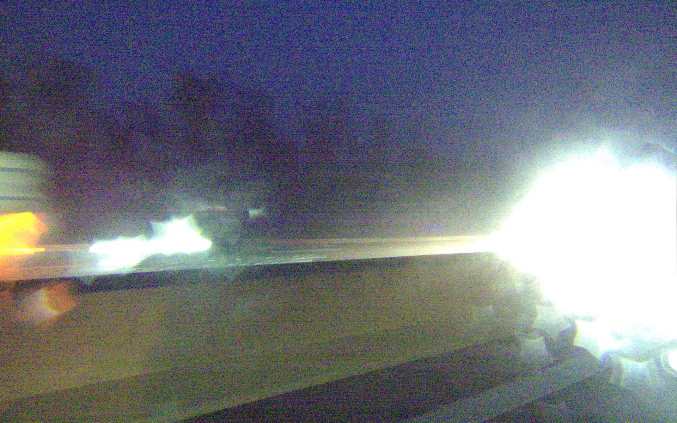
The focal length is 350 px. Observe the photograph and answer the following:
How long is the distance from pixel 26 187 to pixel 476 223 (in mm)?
38737

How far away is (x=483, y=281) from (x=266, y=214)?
46.6 meters

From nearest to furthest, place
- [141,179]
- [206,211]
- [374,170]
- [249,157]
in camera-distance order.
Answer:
[141,179]
[206,211]
[249,157]
[374,170]

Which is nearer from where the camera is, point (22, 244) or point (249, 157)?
point (22, 244)

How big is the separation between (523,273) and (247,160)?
46457mm

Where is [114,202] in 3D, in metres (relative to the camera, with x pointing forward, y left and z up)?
(38.17, 24.87, 1.20)

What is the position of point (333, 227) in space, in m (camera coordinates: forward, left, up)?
(13.03, 0.29, -0.50)

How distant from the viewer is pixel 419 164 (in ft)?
225

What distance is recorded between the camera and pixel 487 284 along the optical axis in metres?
4.62

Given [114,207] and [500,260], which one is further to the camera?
[114,207]

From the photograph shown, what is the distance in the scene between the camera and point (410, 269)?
4.00 meters

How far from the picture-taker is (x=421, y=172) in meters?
68.3

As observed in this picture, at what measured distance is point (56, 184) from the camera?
39.9 feet

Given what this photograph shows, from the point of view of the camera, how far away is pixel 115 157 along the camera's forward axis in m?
37.8

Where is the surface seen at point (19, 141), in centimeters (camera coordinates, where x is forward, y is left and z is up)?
(1162, 1078, 232)

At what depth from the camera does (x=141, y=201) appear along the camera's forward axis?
129 ft

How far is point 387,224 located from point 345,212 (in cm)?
2933

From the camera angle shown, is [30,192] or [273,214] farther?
[273,214]

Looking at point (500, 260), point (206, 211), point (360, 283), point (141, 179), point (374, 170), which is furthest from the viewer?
point (374, 170)

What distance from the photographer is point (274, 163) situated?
158 feet

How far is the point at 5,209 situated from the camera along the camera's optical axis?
1150 centimetres

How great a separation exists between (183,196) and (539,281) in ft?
145

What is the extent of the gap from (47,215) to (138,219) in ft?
98.3
